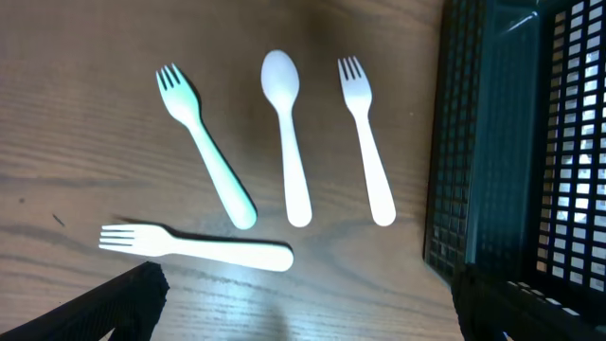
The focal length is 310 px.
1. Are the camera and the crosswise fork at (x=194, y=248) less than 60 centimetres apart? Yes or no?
Yes.
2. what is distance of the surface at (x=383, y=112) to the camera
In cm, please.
Roughly 29.0 centimetres from the viewpoint.
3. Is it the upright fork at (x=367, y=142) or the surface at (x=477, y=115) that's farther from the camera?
That would be the upright fork at (x=367, y=142).
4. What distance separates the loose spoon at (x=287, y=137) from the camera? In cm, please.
About 27.9 centimetres.
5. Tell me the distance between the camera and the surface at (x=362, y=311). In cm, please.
Close to 28.7 centimetres.
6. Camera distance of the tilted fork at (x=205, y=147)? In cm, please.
27.2 centimetres, roughly.
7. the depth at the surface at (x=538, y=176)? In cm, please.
Close to 29.2 centimetres.
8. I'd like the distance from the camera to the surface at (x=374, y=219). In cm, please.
About 28.8 centimetres from the camera.
